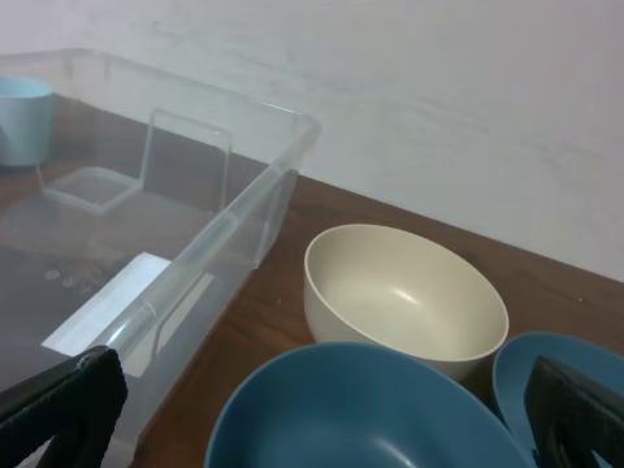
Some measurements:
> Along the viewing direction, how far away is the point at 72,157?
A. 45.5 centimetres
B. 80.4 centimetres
A. 45.5 centimetres
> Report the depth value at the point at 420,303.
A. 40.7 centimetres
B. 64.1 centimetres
A. 40.7 centimetres
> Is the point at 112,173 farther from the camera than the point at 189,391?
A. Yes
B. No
A. Yes
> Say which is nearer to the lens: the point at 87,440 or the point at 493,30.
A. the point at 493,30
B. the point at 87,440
B. the point at 87,440
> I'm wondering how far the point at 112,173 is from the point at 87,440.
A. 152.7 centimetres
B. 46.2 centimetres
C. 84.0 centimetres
B. 46.2 centimetres
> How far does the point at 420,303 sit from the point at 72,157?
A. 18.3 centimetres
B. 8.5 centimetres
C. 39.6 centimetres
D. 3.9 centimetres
C. 39.6 centimetres
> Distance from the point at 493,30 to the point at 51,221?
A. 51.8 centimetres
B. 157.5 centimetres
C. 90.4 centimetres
A. 51.8 centimetres
